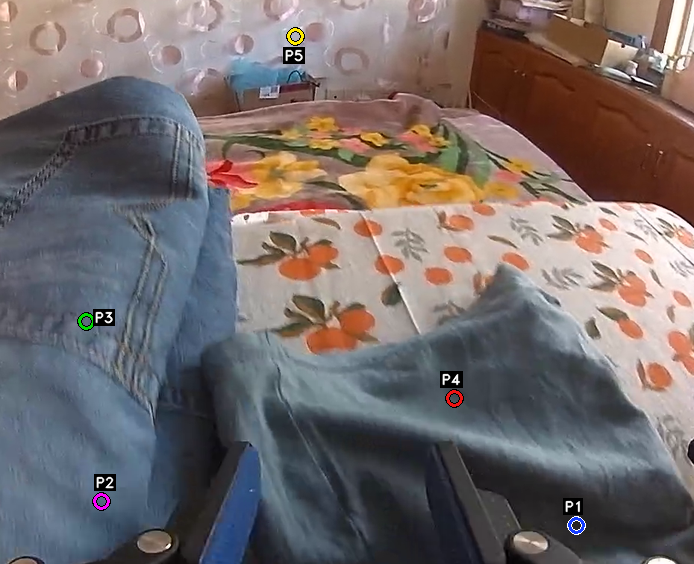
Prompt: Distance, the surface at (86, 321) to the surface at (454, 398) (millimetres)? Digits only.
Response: 134

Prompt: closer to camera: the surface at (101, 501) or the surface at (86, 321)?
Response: surface at (101, 501)

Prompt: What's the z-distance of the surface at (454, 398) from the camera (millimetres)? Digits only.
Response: 174

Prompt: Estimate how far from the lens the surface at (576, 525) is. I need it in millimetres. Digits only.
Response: 138

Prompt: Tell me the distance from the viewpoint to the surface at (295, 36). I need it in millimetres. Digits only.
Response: 1588

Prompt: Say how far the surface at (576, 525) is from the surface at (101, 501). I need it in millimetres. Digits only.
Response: 157

